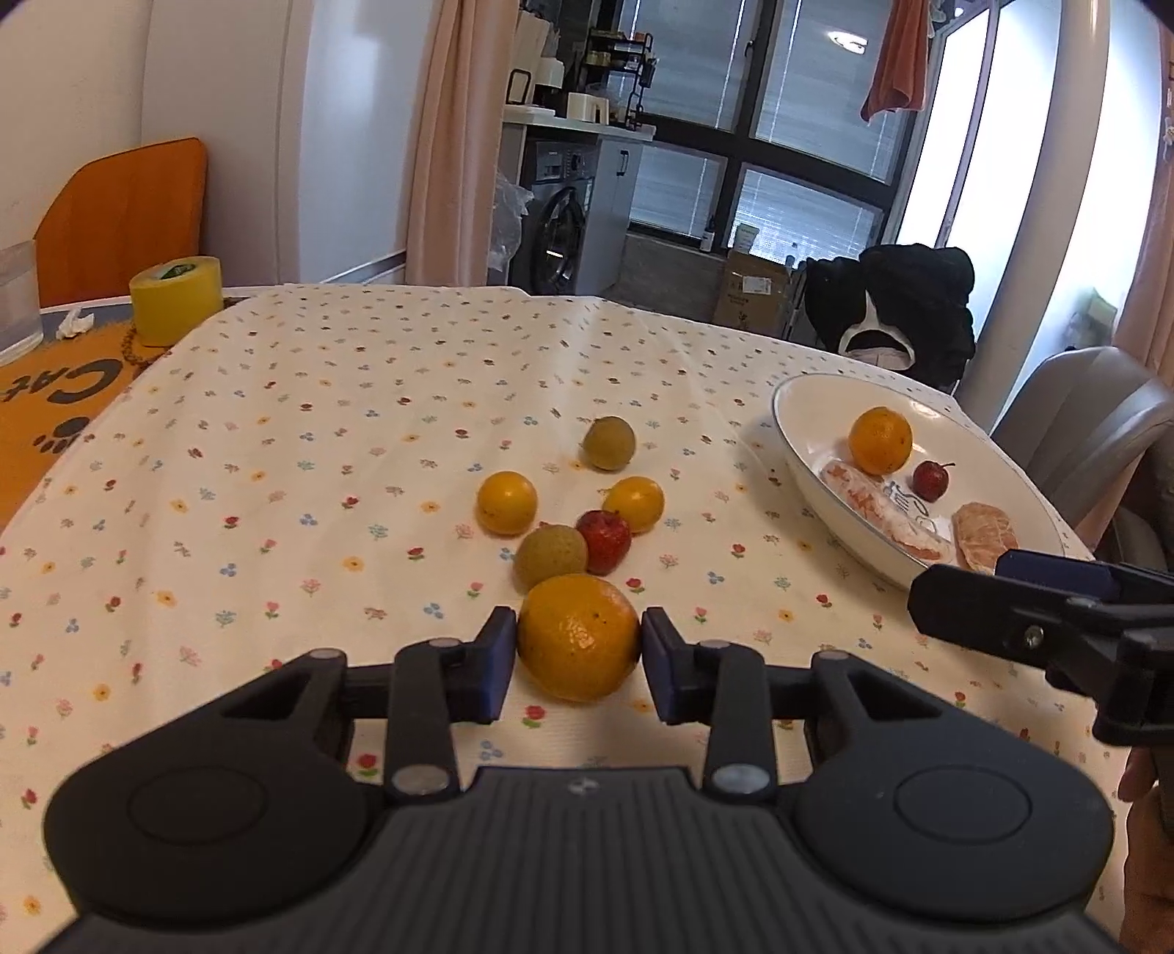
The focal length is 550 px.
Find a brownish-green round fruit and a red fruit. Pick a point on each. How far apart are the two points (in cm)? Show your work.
Brownish-green round fruit: at (552, 551), depth ≈ 19.4 cm
Red fruit: at (605, 531), depth ≈ 20.9 cm
Gap across the image ≈ 2.1 cm
Depth gap = 20.9 - 19.4 = 1.5 cm
Total distance = √(gap across the image² + depth gap²) = √(2.1² + 1.5²) = 2.6 cm
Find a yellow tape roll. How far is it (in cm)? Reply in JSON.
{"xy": [173, 296], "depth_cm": 29.9}
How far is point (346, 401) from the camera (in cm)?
28.1
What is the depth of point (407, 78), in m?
0.778
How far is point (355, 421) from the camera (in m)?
0.267
